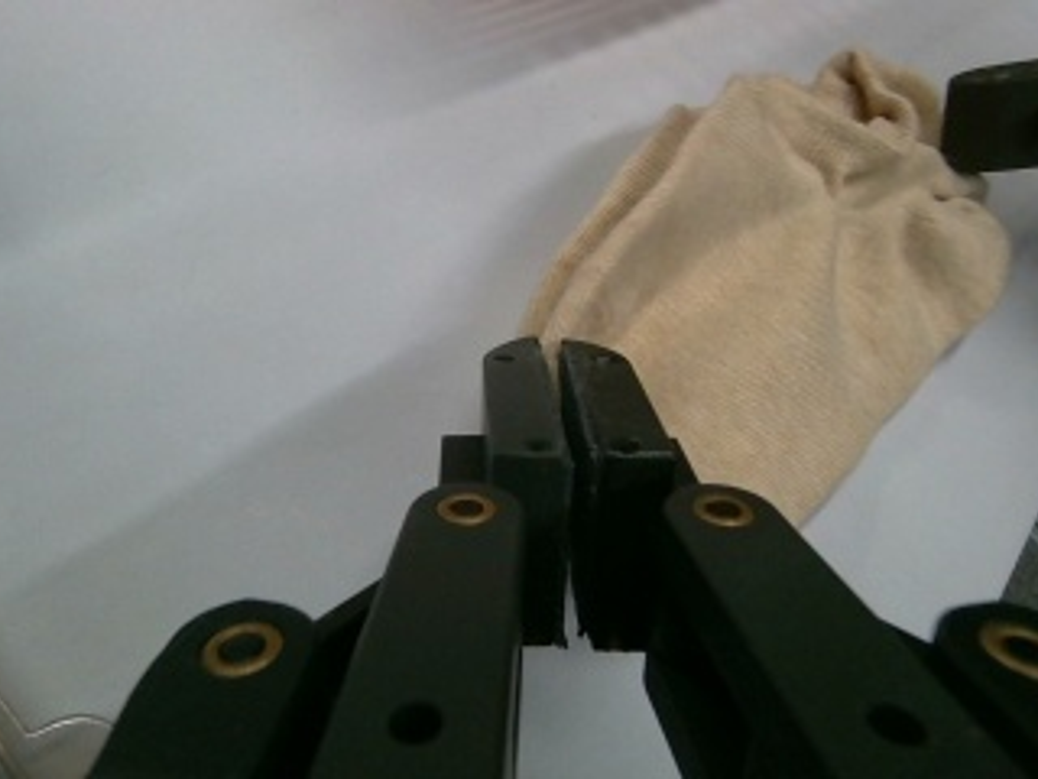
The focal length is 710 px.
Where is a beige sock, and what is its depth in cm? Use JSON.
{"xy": [783, 261], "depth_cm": 16.1}
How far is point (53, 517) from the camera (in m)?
0.099
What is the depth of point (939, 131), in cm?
19.7
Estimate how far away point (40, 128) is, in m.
0.128
